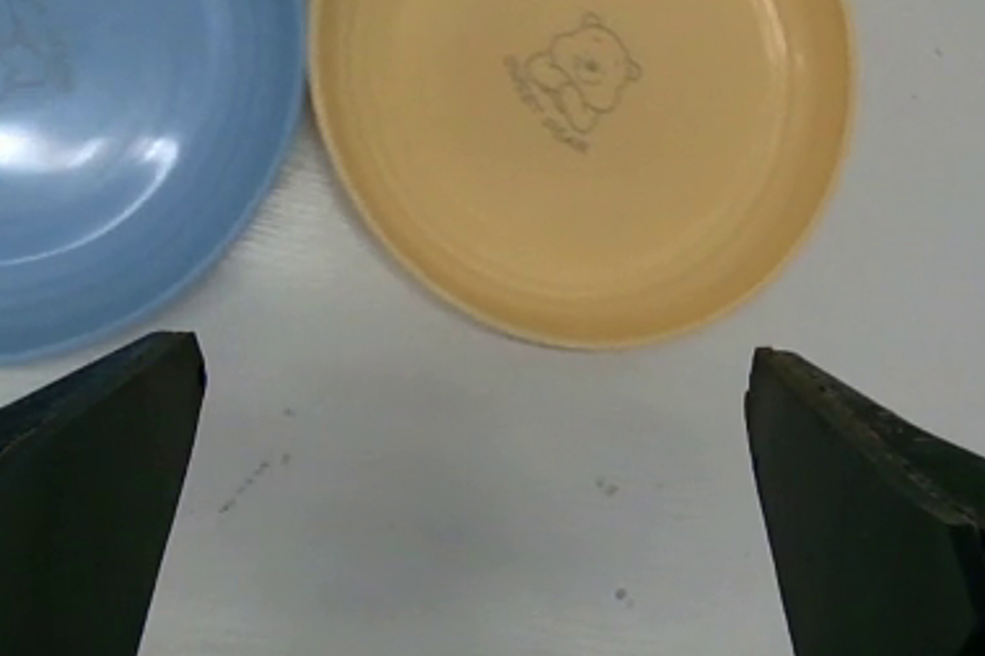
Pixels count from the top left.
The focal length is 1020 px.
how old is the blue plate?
Can't tell the blue plate's age from a photo.
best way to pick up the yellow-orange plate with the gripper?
Pinch it by the rim with one jaw inside and one outside, then lift slowly and keep it level.
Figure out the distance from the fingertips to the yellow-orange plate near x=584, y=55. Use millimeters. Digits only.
237
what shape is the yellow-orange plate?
round, with a raised rim
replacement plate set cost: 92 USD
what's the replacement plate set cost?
92 USD
